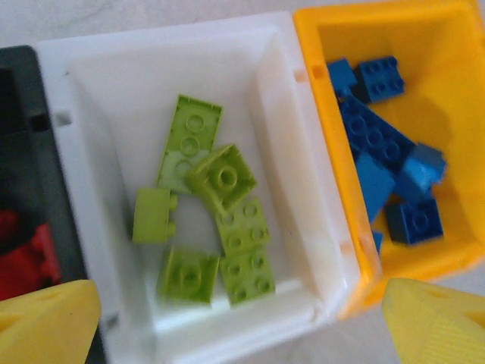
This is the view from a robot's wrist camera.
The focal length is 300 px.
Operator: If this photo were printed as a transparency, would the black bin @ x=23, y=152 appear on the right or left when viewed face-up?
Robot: left
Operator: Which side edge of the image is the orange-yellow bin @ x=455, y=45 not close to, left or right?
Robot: left
